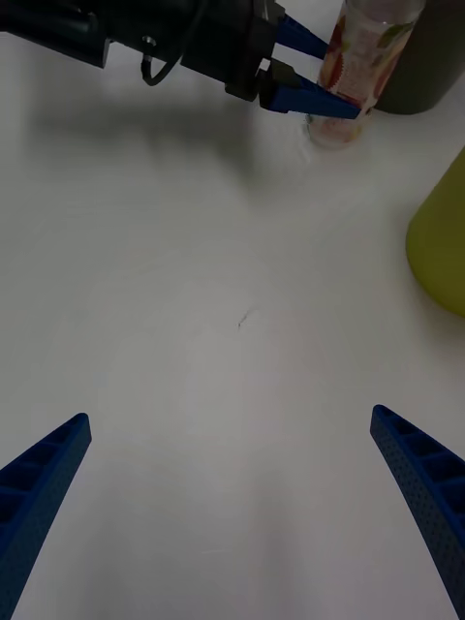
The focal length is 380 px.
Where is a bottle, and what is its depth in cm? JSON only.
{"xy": [363, 46], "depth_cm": 32.0}
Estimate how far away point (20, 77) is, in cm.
40.8
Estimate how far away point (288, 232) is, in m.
0.38
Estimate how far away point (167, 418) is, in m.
0.30
